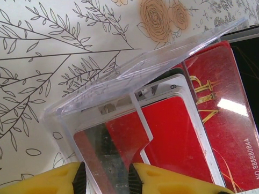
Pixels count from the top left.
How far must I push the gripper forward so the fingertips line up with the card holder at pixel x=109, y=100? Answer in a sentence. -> In the gripper's forward direction, the gap from the tips to the card holder at pixel x=109, y=100 measures 0.6 in.
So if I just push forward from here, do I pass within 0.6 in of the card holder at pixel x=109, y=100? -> Nope
